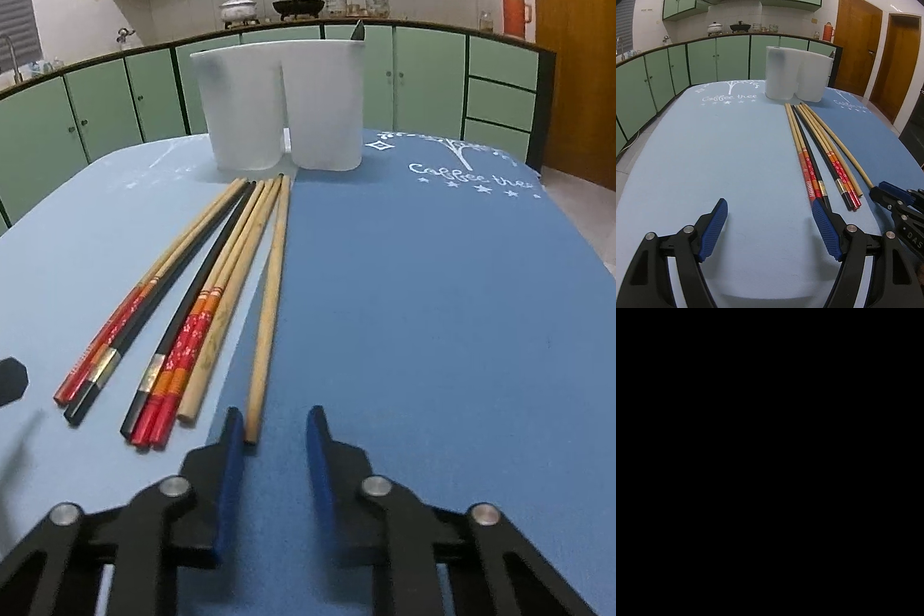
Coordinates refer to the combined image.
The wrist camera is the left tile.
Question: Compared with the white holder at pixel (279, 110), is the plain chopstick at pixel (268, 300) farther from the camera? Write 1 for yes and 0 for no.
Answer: 0

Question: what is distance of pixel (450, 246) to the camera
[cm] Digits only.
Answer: 21.2

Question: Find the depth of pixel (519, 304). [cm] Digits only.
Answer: 17.2

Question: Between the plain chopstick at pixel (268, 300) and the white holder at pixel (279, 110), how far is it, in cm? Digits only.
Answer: 20.8

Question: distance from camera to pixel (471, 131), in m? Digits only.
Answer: 1.573

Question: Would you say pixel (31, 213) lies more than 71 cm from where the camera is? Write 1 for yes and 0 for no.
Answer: 0

